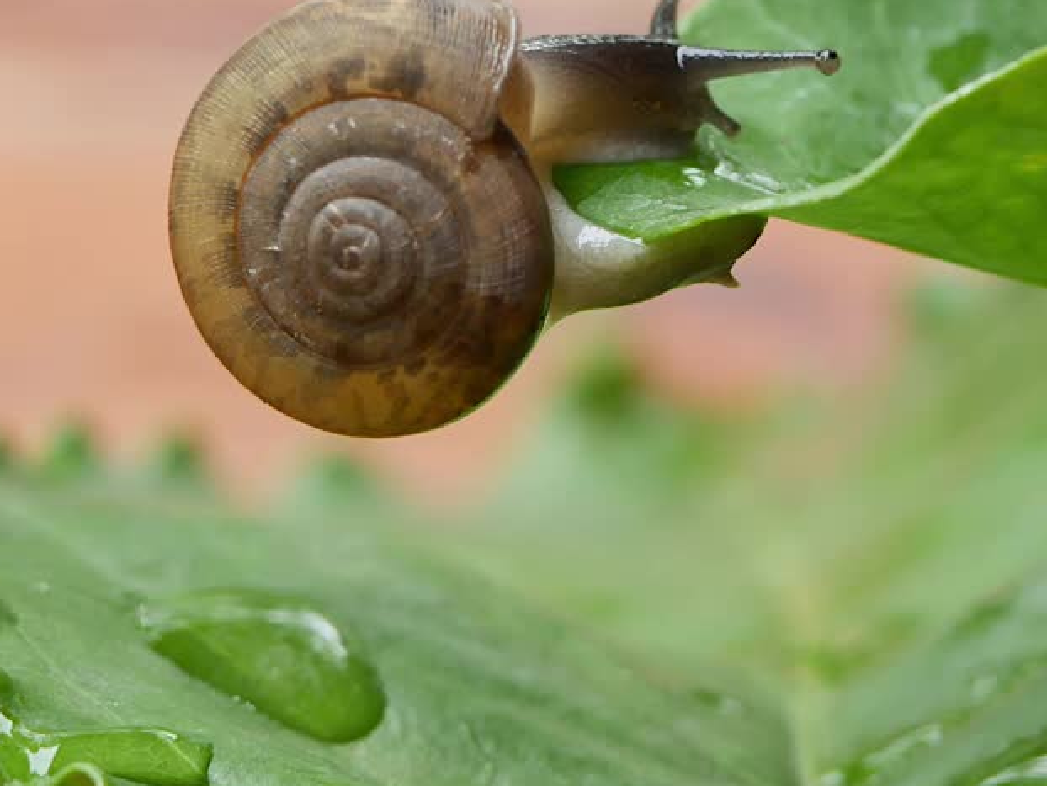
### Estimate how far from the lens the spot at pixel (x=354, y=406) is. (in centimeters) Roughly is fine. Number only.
14

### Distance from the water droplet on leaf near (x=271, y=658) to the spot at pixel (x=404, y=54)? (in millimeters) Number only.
26

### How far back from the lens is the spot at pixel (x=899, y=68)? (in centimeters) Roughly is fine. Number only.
14

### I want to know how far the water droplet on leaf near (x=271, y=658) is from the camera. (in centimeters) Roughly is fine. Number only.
14

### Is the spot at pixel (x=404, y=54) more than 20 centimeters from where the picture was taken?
no

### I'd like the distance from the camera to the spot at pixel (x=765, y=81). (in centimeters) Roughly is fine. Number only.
14

